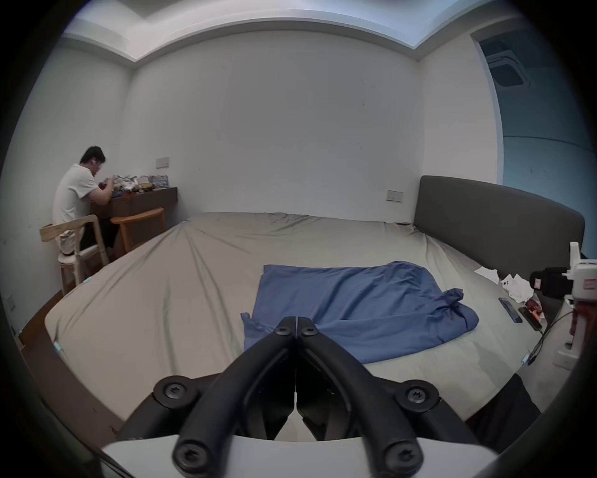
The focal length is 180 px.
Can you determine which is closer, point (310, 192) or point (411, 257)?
point (411, 257)

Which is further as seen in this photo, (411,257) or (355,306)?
(411,257)

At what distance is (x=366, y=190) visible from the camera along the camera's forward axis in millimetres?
1422

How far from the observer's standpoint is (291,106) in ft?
3.847

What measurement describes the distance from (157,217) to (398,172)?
6.646ft

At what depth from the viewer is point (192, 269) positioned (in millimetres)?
560

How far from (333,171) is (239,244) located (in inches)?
38.58

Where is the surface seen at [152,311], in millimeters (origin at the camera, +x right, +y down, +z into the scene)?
(-388, 190, 338)

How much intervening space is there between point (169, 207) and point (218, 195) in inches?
22.23

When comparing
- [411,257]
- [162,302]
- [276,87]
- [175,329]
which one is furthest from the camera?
[276,87]

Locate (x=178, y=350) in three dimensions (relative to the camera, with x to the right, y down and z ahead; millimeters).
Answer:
(-248, 228, 262)

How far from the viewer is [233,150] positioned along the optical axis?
1.281 meters

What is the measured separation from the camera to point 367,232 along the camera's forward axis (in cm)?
115.4

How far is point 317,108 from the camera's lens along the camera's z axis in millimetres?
1179

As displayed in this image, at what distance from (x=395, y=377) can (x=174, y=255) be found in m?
0.855

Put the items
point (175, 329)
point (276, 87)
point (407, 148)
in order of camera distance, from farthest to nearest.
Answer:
1. point (407, 148)
2. point (276, 87)
3. point (175, 329)

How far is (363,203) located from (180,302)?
1.472 m

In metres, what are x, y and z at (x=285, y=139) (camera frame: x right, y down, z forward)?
(-0.106, -0.800, 1.270)

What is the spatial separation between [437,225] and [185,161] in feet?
7.270

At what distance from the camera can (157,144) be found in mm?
1190

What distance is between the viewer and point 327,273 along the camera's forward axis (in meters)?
0.617

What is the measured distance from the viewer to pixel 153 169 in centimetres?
127.2

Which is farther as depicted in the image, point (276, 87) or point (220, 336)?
point (276, 87)
